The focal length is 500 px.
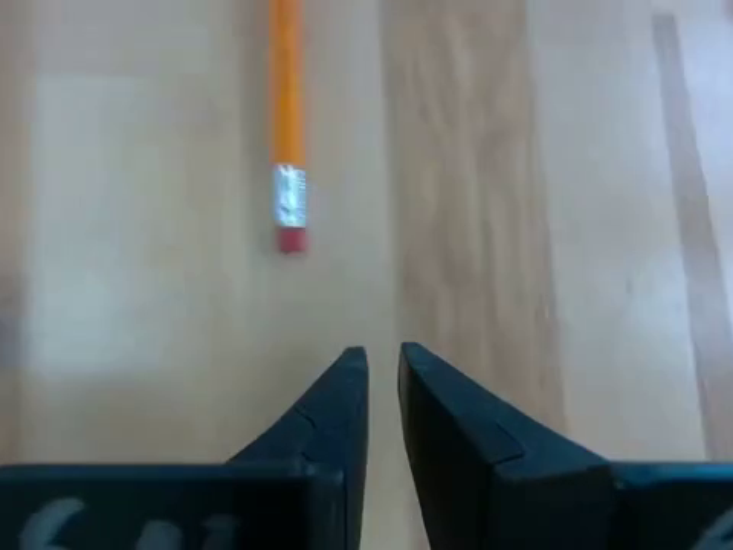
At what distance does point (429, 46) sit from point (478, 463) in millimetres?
122

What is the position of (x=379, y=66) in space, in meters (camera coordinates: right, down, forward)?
(0.003, -0.059, 0.140)

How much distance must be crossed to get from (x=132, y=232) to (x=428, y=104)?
87 mm

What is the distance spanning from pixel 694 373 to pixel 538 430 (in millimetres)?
109

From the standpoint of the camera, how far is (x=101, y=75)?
120 millimetres

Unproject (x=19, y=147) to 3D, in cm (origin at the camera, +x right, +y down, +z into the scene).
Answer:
(-8.3, -3.0, 11.2)

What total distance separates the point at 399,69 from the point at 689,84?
9.9cm

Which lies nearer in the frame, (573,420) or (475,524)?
(475,524)

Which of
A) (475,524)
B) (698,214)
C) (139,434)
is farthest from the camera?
(698,214)

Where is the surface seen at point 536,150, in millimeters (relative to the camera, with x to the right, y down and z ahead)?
(50, -36, 148)

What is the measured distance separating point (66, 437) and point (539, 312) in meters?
0.122

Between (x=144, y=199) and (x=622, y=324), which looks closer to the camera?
(x=144, y=199)

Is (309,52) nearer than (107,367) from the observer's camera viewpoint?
No

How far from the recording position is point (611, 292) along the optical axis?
0.481 ft

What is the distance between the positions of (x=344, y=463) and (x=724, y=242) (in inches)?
6.14

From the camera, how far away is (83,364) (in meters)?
0.108

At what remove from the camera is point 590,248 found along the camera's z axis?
0.147 meters

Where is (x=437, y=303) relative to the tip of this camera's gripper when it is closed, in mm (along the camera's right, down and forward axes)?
(16, -13, 23)

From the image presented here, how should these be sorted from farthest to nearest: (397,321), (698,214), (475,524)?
(698,214) → (397,321) → (475,524)

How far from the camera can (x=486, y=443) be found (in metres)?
0.064

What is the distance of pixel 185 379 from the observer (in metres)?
0.113

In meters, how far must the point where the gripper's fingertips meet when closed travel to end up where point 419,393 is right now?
0.023

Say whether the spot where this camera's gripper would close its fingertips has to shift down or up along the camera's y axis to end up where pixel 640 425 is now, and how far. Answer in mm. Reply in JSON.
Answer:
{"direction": "down", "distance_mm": 22}

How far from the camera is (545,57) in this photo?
0.155m

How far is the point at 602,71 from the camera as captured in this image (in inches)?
6.27

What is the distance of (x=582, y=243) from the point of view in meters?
0.147

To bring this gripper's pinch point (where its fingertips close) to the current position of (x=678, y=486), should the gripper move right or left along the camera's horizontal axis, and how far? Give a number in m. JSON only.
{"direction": "right", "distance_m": 0.019}
